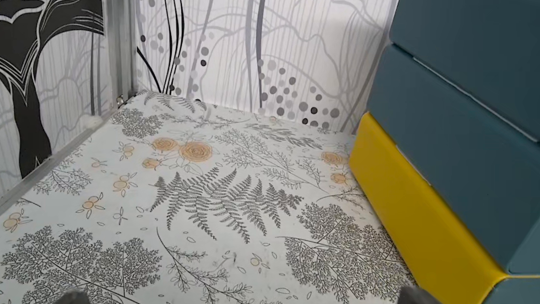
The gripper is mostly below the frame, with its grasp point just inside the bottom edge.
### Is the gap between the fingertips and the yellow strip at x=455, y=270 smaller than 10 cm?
no

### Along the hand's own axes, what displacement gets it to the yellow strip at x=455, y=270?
15.4 cm right; 10.8 cm down; 9.9 cm forward

